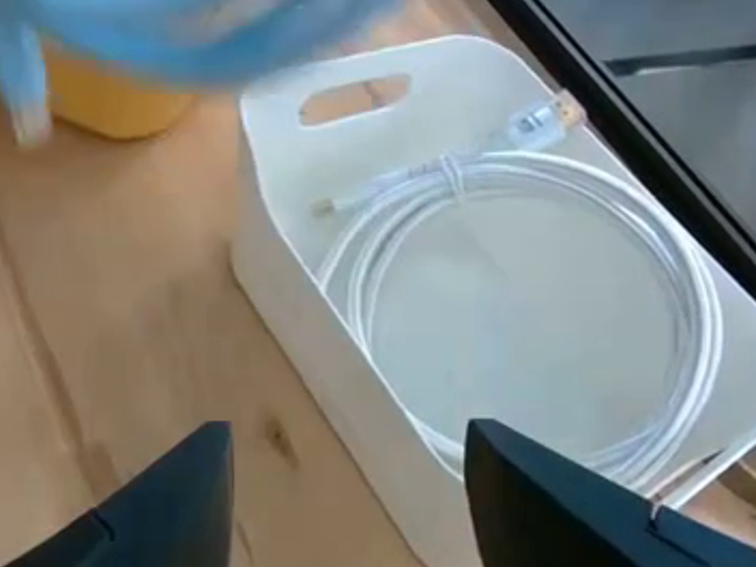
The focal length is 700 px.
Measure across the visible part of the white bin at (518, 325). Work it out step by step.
True span: about 14.7 cm
Edge pixels: (314, 396), (641, 185)
Span in the image = sqrt((641 - 314)^2 + (396 - 185)^2) = 389 px
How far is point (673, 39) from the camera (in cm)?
222.1
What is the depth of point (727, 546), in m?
0.069
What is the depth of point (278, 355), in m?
0.286
